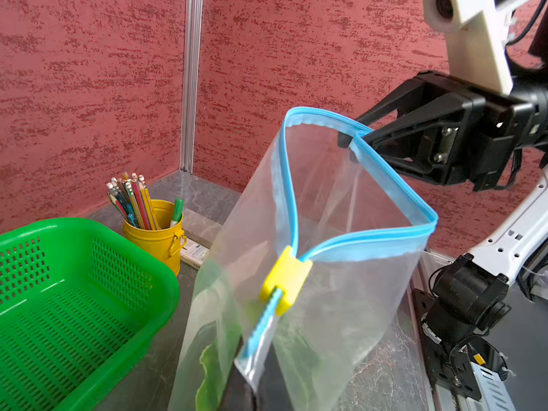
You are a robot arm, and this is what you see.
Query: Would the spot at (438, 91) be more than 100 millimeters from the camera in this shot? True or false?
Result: true
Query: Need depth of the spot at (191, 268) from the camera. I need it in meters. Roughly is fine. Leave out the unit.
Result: 0.49
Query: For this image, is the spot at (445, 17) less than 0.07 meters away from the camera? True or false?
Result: false
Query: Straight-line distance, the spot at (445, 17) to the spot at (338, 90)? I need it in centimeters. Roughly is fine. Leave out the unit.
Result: 52
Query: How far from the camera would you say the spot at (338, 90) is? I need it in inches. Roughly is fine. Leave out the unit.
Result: 27
